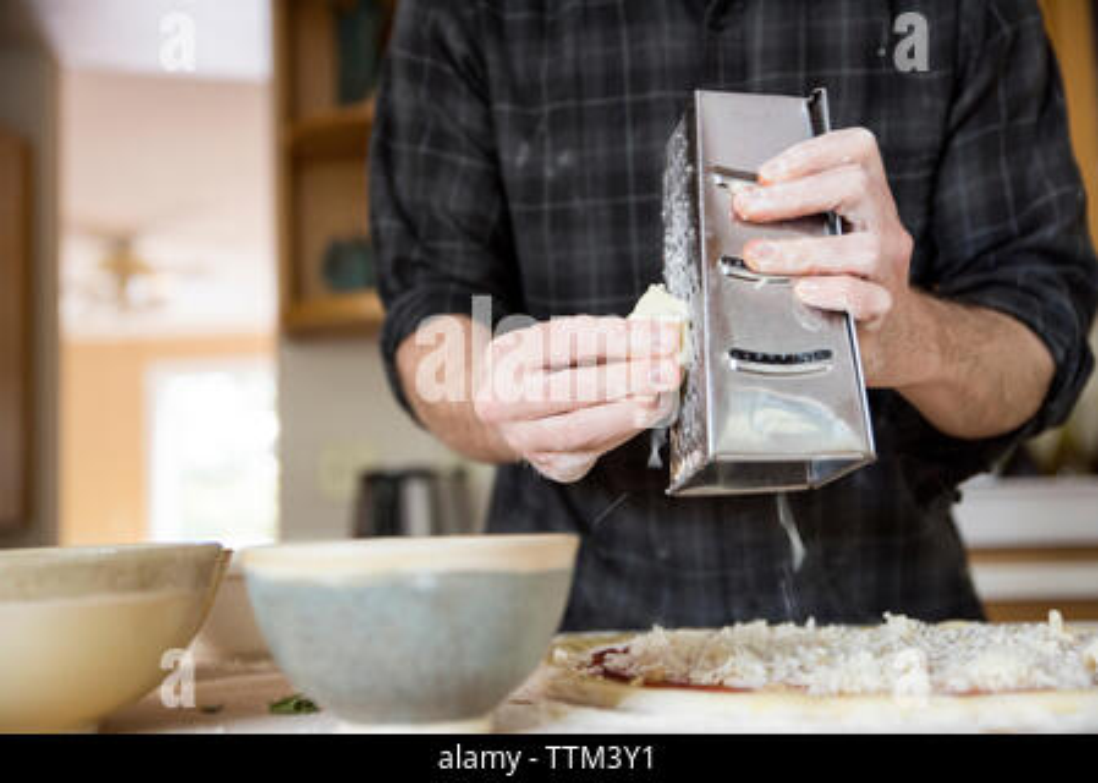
What does the metal box grater measure across? Answer: Roughly 3.2 inches
How long is the metal box grater physically? Answer: Roughly 8.1 inches
What's the z-distance of the metal box grater from the camera? Answer: Roughly 36.4 inches
Depth reading at the block of cheese? Answer: Roughly 37.8 inches
dist the block of cheese near (666, 311) to the metal box grater near (751, 321)? Answer: Roughly 2.2 inches
